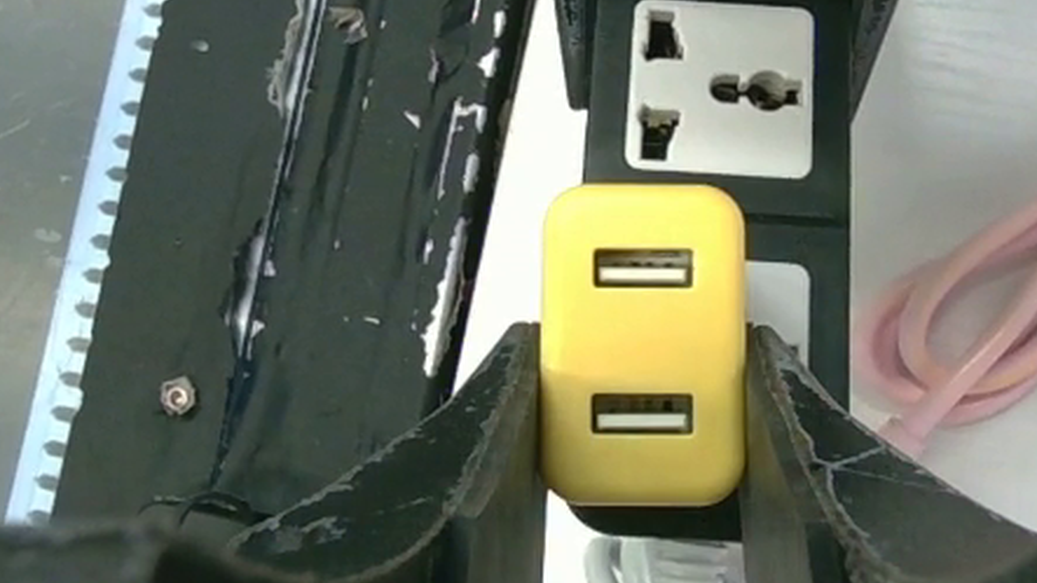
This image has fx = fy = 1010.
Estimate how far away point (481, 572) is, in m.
0.080
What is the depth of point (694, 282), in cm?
12.5
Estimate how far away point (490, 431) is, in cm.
10.0
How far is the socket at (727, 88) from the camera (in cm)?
18.5
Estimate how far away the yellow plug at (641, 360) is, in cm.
12.3
